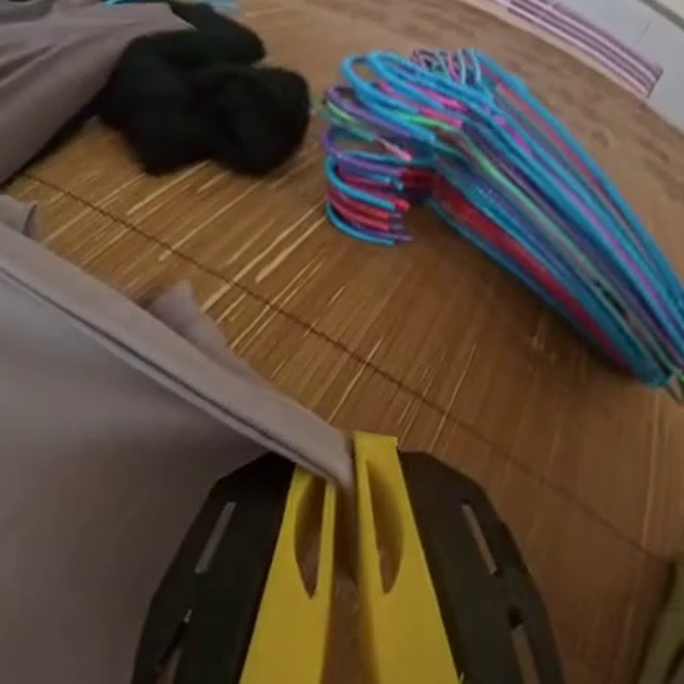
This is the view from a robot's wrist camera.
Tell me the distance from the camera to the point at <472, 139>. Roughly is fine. 567 mm
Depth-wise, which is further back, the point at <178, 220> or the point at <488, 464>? the point at <178, 220>
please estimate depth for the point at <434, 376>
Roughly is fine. 536 mm
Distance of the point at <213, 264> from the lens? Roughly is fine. 553 mm
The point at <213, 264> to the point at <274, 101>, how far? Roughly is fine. 303 mm
